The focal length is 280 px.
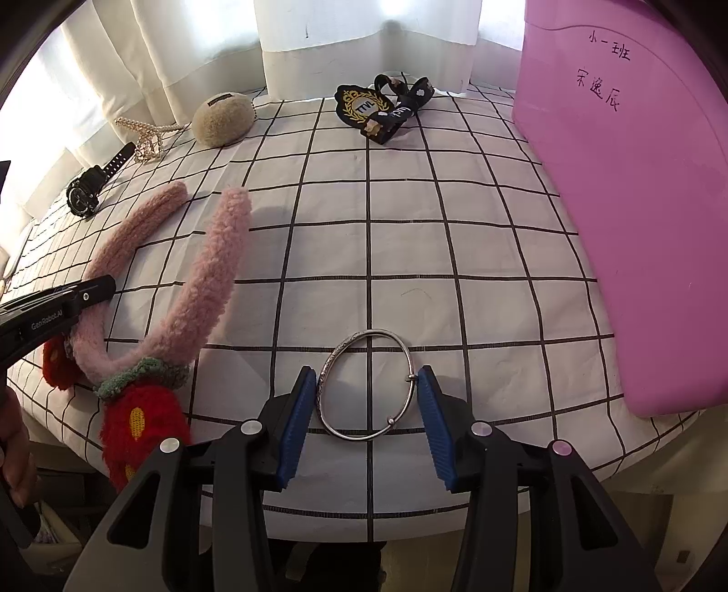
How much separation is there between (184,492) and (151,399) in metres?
0.060

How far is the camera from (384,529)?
91 mm

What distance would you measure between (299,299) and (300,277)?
0.044 ft

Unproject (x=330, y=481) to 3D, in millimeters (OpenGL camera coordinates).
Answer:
(-15, -74, -104)

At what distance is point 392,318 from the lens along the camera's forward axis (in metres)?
0.140

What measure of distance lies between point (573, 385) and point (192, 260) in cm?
24.4

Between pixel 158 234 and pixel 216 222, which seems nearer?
pixel 216 222

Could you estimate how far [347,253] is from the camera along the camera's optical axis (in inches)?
6.12

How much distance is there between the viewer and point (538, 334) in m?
0.133

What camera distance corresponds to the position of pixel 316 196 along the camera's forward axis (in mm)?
175

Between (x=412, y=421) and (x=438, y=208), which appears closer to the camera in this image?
(x=412, y=421)

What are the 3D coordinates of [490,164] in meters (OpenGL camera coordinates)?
(0.100, 0.116, -0.186)

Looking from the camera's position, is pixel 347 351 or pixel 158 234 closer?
pixel 347 351

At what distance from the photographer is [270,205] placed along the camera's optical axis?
0.570ft

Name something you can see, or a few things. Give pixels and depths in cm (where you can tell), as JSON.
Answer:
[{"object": "white cloth", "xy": [455, 255], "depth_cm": 15.3}, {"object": "bangle", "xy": [369, 385]}]

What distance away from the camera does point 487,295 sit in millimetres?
143

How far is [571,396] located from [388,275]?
0.124 m

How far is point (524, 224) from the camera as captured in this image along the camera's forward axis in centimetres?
16.2
